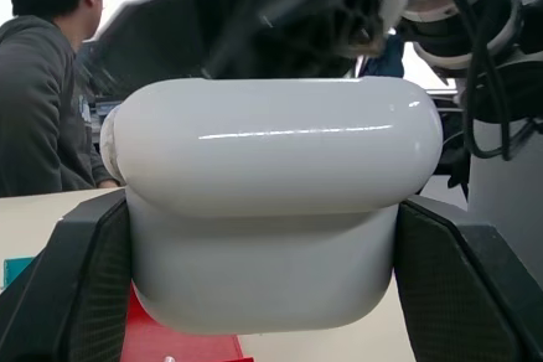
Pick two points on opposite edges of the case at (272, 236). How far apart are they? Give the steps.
Physical size: about 4.8 cm
Opposite edges: (272, 79), (273, 331)
Size in the image = sqrt((273 - 272)^2 + (331 - 79)^2) = 252 px
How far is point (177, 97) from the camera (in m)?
0.08
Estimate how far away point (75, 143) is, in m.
0.92
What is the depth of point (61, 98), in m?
0.89
